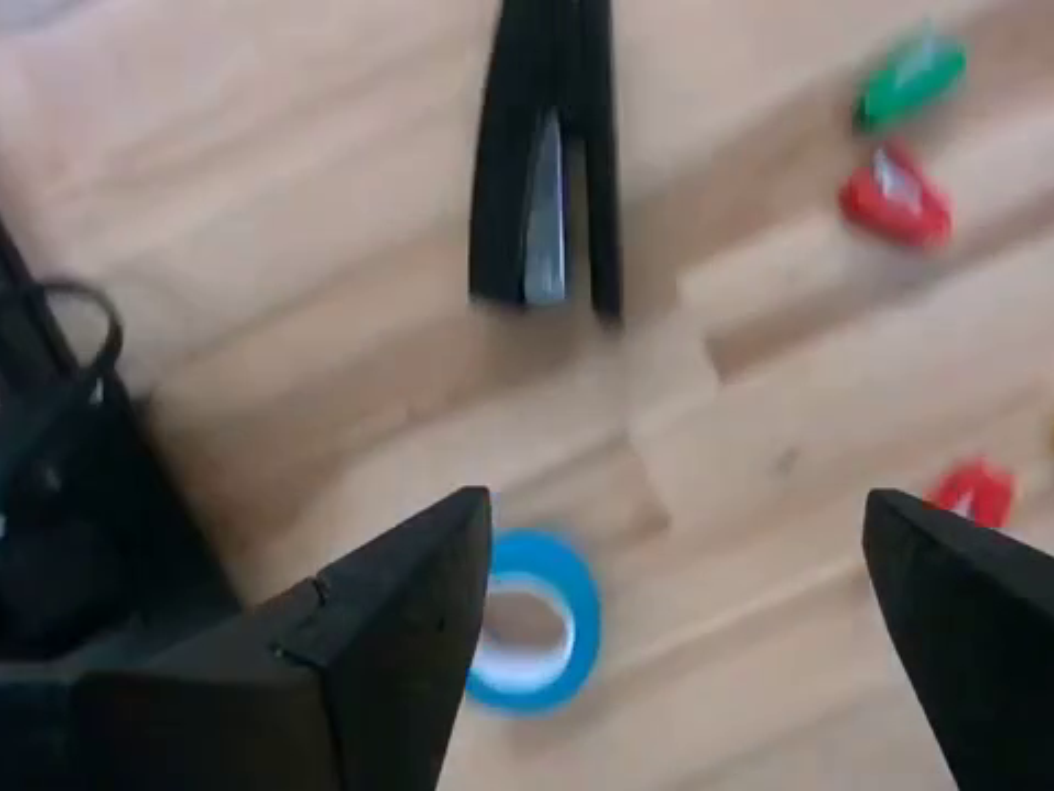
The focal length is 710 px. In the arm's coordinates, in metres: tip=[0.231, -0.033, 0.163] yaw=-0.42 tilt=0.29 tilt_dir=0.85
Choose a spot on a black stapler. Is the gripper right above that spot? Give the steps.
Black stapler: pixel (550, 86)
Where the gripper would land: (600, 420)
Error right in the image ≈ -0.019 m
Error up in the image ≈ 0.113 m
Image right, in the arm's axes = (cos(yaw), sin(yaw)) = (cos(-0.42), sin(-0.42)) = (0.913, -0.408)
Image up, in the arm's axes = (-sin(yaw), cos(yaw)) = (0.408, 0.913)
Move = error right * image right + error up * image up = -0.019 * (0.913, -0.408) + 0.113 * (0.408, 0.913) = (0.029, 0.111) m
New position = tip + move = (0.231, -0.033) + (0.029, 0.111) = (0.260, 0.078) m
Distance to move = sqrt(0.029^2 + 0.111^2) = 0.115 m
Lined up (within 0.02 m)? 0.115 >= 0.02, so no
